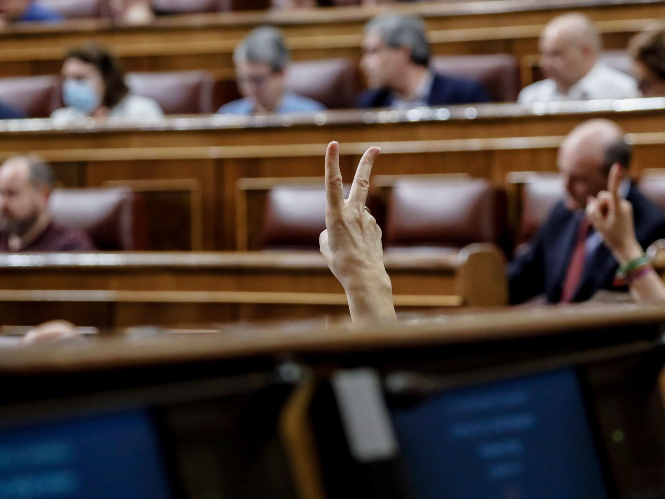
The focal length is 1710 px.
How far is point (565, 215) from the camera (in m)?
4.74
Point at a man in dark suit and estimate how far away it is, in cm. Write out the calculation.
Position in the image: (570, 230)
Edge pixels: (547, 300), (623, 132)
Size in pixels = √((623 − 547)² + (300 − 132)²) = 184 px
Real size ≈ 49.5 cm
Depth = focal length × real size ÷ size in pixels = 1710 × 49.5 ÷ 184 = 460.0 cm
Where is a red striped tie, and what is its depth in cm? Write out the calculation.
Position in the image: (575, 263)
Edge pixels: (566, 302), (586, 219)
Size in pixels = √((586 − 566)² + (302 − 219)²) = 85 px
Real size ≈ 22.9 cm
Depth = focal length × real size ÷ size in pixels = 1710 × 22.9 ÷ 85 = 460.7 cm
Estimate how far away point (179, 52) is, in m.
6.50
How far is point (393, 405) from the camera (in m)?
2.30
